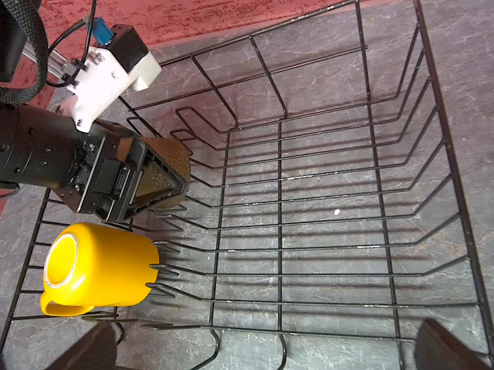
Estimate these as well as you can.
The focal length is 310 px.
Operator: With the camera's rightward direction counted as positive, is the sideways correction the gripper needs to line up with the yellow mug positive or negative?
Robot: negative
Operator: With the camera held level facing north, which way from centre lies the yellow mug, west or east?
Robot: west
